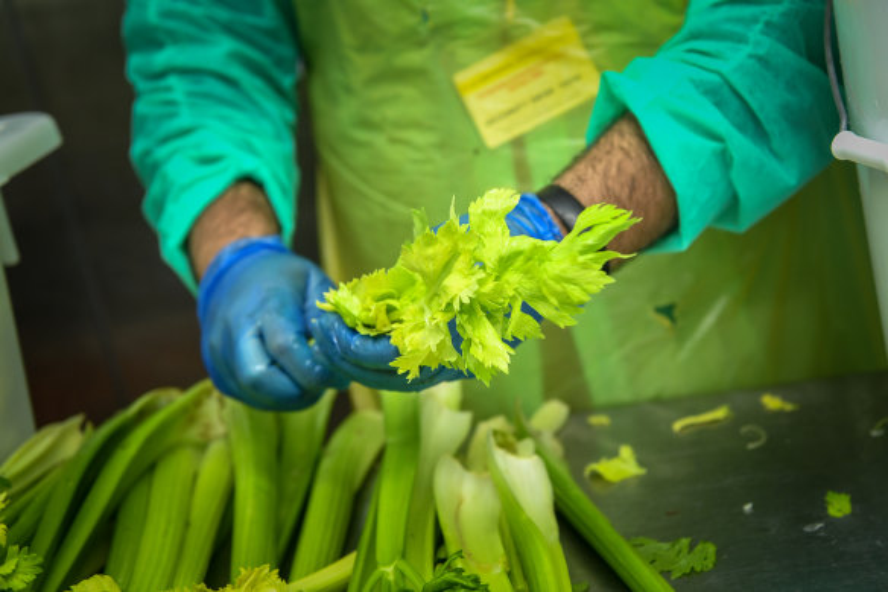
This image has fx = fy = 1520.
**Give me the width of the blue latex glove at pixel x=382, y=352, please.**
3.7 inches

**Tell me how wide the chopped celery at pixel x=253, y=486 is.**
1.2 inches

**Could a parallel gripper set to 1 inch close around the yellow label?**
no

